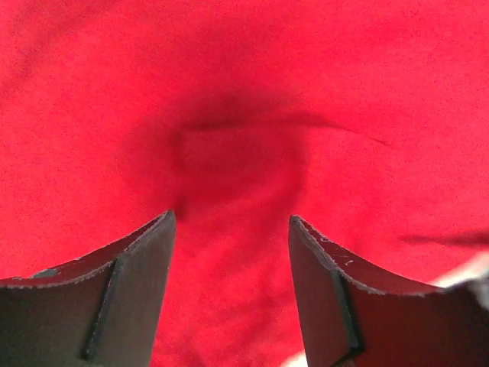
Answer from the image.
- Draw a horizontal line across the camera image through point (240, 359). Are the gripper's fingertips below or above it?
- Above.
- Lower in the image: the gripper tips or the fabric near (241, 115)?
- The gripper tips.
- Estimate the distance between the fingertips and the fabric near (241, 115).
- Around 75 mm.
